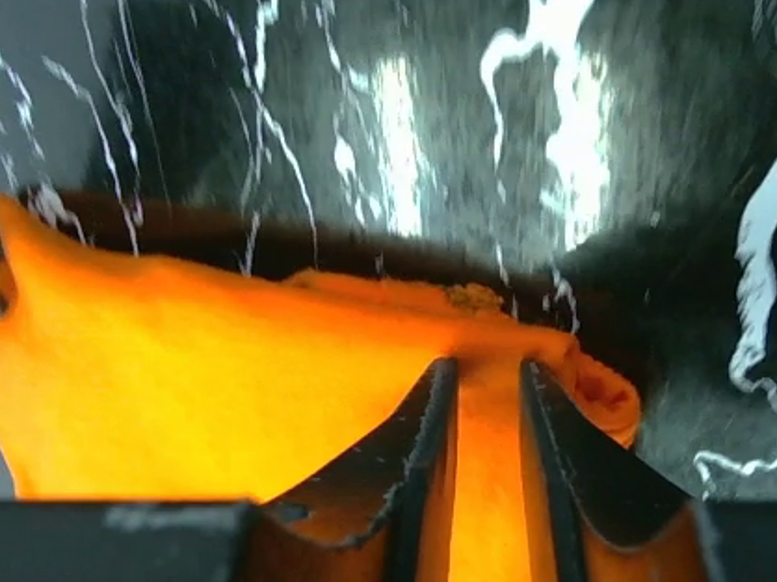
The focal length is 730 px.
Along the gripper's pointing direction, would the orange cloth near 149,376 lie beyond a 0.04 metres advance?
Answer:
Nope
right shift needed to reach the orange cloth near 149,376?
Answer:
Nope
